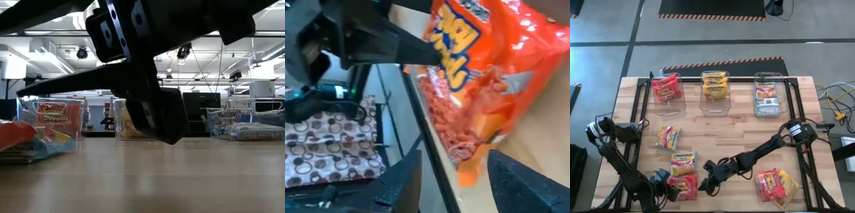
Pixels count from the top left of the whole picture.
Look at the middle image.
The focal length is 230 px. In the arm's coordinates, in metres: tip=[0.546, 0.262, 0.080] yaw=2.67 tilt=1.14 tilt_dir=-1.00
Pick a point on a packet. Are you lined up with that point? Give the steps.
Packet: pixel (471, 166)
Where the gripper would land if lowered straight down: (548, 160)
Error right in the image ≈ -0.059 m
Error up in the image ≈ -0.007 m
Image right, in the arm's axes = (cos(yaw), sin(yaw)) = (cos(2.67), sin(2.67)) = (-0.891, 0.454)
Image up, in the arm's axes = (-sin(yaw), cos(yaw)) = (-0.454, -0.891)
Move = error right · image right + error up · image up = -0.059 · (-0.891, 0.454) + (-0.007) · (-0.454, -0.891) = (0.056, -0.021) m
Goal = tip + move = (0.546, 0.262) + (0.056, -0.021) = (0.602, 0.241) m
Length of the move = √(0.056² + (-0.021)²) = 0.060 m
Lined up (within 0.02 m)? 0.060 ≥ 0.02, so no
